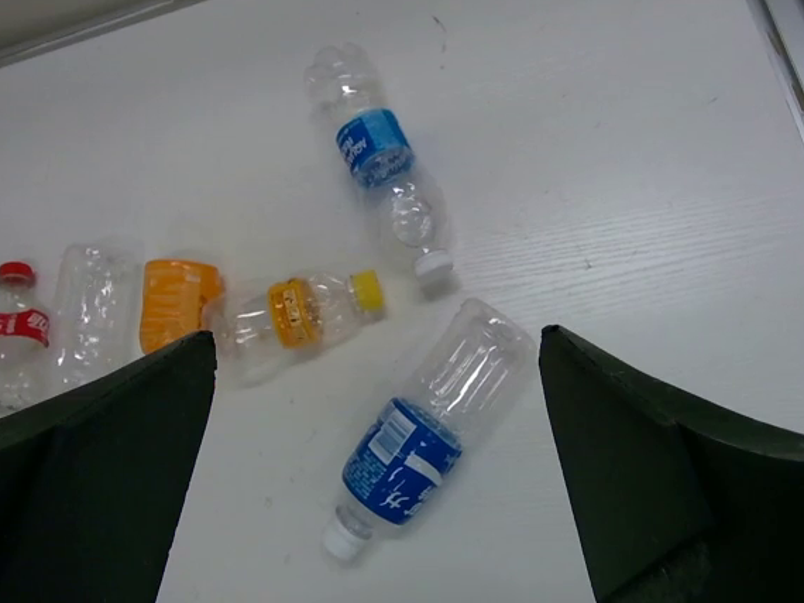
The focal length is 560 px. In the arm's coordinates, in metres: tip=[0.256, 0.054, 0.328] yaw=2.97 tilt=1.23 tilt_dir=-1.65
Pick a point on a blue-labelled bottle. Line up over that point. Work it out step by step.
Blue-labelled bottle: pixel (473, 373)
Spot straight below the gripper: (496, 420)
Gap right in the picture ≈ -0.009 m
Gap up in the picture ≈ 0.029 m
Picture right, in the arm's axes = (cos(yaw), sin(yaw)) = (cos(2.97), sin(2.97)) = (-0.985, 0.171)
Picture up, in the arm's axes = (-sin(yaw), cos(yaw)) = (-0.171, -0.985)
Move = gap right × picture right + gap up × picture up = -0.009 × (-0.985, 0.171) + 0.029 × (-0.171, -0.985) = (0.004, -0.030) m
Target = tip + move = (0.256, 0.054) + (0.004, -0.030) = (0.260, 0.024) m
Length of the move = √(0.004² + (-0.030)²) = 0.030 m
Lined up to begin with (within 0.02 m)? 0.030 ≥ 0.02, so no
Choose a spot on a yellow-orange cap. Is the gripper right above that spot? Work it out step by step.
Yellow-orange cap: pixel (367, 285)
Spot straight below the gripper: (496, 420)
Gap right in the picture ≈ -0.091 m
Gap up in the picture ≈ 0.104 m
Picture right, in the arm's axes = (cos(yaw), sin(yaw)) = (cos(2.97), sin(2.97)) = (-0.985, 0.171)
Picture up, in the arm's axes = (-sin(yaw), cos(yaw)) = (-0.171, -0.985)
Move = gap right × picture right + gap up × picture up = -0.091 × (-0.985, 0.171) + 0.104 × (-0.171, -0.985) = (0.072, -0.118) m
Target = tip + move = (0.256, 0.054) + (0.072, -0.118) = (0.328, -0.064) m
Length of the move = √(0.072² + (-0.118)²) = 0.138 m
Lined up (within 0.02 m)? 0.138 ≥ 0.02, so no
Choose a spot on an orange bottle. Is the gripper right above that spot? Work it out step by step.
Orange bottle: pixel (178, 285)
Spot straight below the gripper: (496, 420)
Gap right in the picture ≈ -0.251 m
Gap up in the picture ≈ 0.112 m
Picture right, in the arm's axes = (cos(yaw), sin(yaw)) = (cos(2.97), sin(2.97)) = (-0.985, 0.171)
Picture up, in the arm's axes = (-sin(yaw), cos(yaw)) = (-0.171, -0.985)
Move = gap right × picture right + gap up × picture up = -0.251 × (-0.985, 0.171) + 0.112 × (-0.171, -0.985) = (0.228, -0.153) m
Target = tip + move = (0.256, 0.054) + (0.228, -0.153) = (0.484, -0.099) m
Length of the move = √(0.228² + (-0.153)²) = 0.275 m
Lined up (within 0.02 m)? 0.275 ≥ 0.02, so no
